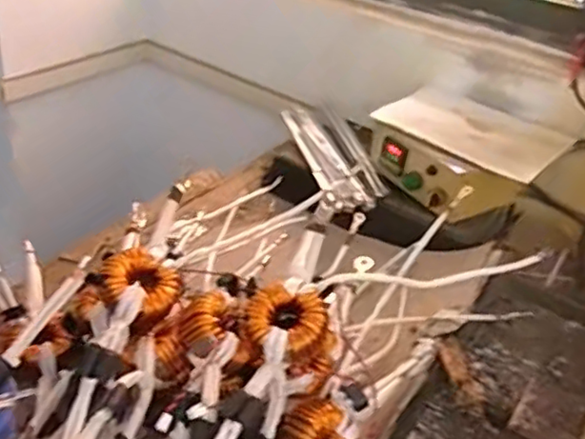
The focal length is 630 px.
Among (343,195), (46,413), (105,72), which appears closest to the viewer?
(46,413)

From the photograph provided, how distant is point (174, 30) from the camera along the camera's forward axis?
1.429 metres

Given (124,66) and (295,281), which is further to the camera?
(124,66)

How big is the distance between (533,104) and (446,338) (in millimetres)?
485

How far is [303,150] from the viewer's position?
104.7 cm

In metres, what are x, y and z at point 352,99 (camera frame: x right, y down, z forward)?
(0.111, -0.225, 1.179)

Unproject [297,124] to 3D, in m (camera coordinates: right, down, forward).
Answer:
(0.009, -0.169, 1.109)

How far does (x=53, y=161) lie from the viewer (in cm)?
141.1

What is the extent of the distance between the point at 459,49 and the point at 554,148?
0.235 m

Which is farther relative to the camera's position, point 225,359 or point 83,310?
point 83,310

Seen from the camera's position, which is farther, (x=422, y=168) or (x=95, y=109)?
(x=95, y=109)

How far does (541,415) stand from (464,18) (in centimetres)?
72.2

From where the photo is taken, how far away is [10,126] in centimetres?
130.5

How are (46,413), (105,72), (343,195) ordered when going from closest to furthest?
(46,413) → (343,195) → (105,72)

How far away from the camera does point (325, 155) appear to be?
103.2cm

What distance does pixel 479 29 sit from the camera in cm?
108.6

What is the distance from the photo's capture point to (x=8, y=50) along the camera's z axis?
120.4cm

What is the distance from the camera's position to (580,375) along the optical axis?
0.781m

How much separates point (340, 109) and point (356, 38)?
0.139 meters

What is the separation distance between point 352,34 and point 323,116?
165 millimetres

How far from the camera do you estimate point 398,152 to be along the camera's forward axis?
3.236 ft

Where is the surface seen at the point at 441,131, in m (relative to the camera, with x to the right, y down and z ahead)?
(0.225, -0.133, 0.965)

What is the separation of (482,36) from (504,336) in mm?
534
